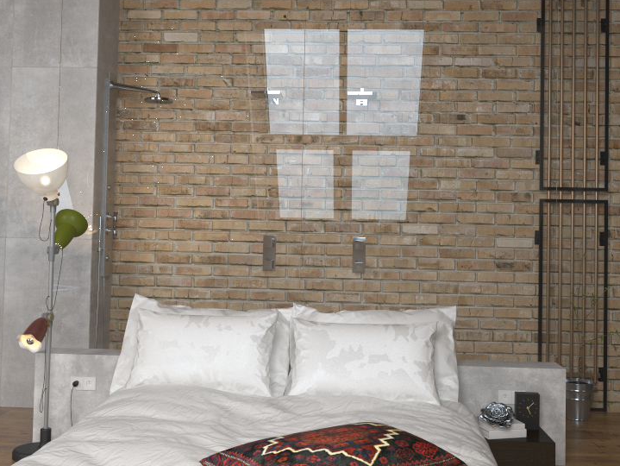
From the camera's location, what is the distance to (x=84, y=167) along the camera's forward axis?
4364mm

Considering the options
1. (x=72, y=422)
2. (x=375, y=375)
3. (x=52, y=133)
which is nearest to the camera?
(x=375, y=375)

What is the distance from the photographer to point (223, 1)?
4.31m

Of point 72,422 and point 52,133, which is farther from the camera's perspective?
point 52,133

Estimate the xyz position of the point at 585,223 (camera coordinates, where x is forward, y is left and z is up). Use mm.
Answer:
(5149, -1854, 67)

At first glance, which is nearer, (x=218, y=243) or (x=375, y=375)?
(x=375, y=375)

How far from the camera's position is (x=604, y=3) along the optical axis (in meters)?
5.14

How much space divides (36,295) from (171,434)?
8.06 ft

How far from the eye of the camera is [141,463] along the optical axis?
8.51 feet

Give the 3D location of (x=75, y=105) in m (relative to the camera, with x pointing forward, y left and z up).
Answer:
(4.37, 1.35, 0.73)

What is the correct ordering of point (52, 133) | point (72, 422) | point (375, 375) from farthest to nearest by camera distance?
point (52, 133) > point (72, 422) > point (375, 375)

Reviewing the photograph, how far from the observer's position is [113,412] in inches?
132

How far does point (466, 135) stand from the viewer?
13.9ft

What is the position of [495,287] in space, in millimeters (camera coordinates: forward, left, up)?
(4223, -1021, -301)

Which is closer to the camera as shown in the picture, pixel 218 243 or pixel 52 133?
pixel 218 243

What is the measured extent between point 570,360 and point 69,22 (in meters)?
3.83

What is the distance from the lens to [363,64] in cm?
427

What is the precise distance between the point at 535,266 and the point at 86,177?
2.57 m

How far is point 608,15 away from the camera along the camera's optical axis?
5133 millimetres

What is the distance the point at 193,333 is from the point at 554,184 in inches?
83.1

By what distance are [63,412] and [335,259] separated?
1685mm

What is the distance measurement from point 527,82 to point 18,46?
3.27 metres

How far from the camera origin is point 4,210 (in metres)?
5.04
